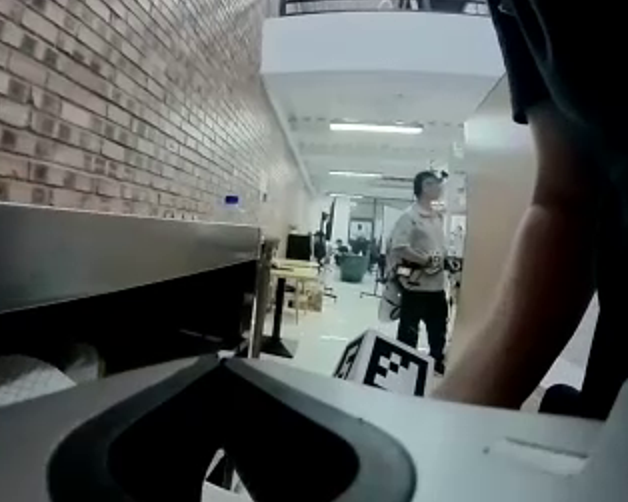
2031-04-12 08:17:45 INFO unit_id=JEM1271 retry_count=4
Input: Camera-wise, pixel (x=271, y=147) or the marker cube at (x=403, y=365), which is closer? Format: JSON
Output: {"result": "marker cube at (x=403, y=365)"}
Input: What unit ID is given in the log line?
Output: The unit ID in the log line is JEM1271.
Input: How much distance separates the camera from pixel (x=239, y=245), in cm? Format: JSON
Output: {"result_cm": 60.9}
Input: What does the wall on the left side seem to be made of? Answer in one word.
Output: Brick
Input: depth of pixel (x=65, y=99)
(in cm) Format: JSON
Output: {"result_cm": 54.0}
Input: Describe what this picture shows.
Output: A low view of an indoor space with a patterned wall on the left, a person standing in the background, and someone's bare arm close to the camera on the right.
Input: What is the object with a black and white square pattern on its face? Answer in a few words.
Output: A marker cube
